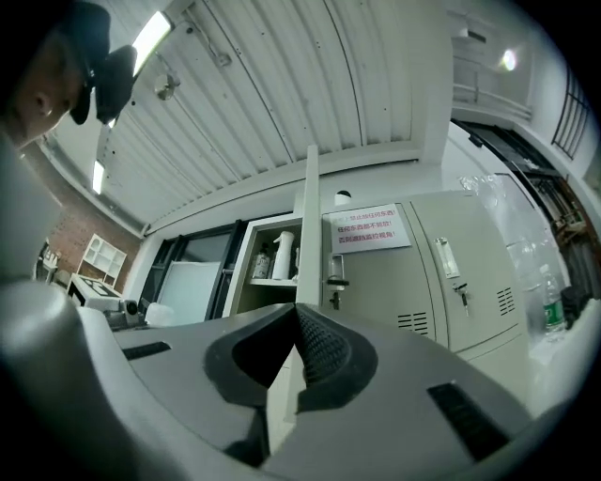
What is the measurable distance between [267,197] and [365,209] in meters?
1.236

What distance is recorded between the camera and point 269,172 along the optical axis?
1473mm

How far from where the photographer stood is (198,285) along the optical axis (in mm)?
1640

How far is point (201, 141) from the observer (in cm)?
117.6

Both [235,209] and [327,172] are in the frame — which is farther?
[235,209]

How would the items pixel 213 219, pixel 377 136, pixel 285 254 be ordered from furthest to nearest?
1. pixel 213 219
2. pixel 377 136
3. pixel 285 254

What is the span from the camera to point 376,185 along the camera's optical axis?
3.392 ft

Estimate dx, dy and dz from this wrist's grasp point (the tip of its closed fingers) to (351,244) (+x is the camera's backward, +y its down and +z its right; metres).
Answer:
(-0.267, -0.031, 0.153)

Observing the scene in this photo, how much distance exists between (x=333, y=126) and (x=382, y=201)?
106.2 cm

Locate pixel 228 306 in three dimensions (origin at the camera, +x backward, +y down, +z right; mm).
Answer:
(-409, 229, -228)

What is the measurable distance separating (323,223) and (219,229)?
6.883ft

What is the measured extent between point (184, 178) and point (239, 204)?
1019mm

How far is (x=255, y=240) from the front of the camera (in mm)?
569

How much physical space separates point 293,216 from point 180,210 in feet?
9.003

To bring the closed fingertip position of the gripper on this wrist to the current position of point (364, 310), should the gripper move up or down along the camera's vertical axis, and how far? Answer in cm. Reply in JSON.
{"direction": "down", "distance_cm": 11.2}

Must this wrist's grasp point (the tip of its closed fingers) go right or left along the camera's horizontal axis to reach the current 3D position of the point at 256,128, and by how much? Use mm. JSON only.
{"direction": "left", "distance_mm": 376}

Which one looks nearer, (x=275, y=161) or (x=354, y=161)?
(x=354, y=161)

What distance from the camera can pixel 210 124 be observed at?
1.032 m

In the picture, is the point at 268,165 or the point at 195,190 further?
the point at 195,190

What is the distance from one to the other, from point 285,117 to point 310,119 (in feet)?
0.692

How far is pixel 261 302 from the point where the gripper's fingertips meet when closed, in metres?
0.490

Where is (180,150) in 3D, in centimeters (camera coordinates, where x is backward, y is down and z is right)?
(-124.0, -102.2, -139.6)

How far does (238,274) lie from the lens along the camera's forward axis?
0.464 meters

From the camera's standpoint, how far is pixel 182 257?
2.297 m

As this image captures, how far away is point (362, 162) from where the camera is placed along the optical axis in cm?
110.9

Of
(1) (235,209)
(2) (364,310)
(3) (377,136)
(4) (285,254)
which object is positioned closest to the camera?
(2) (364,310)

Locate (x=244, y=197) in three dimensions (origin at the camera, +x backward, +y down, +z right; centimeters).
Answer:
(-157.8, -45.8, -63.1)
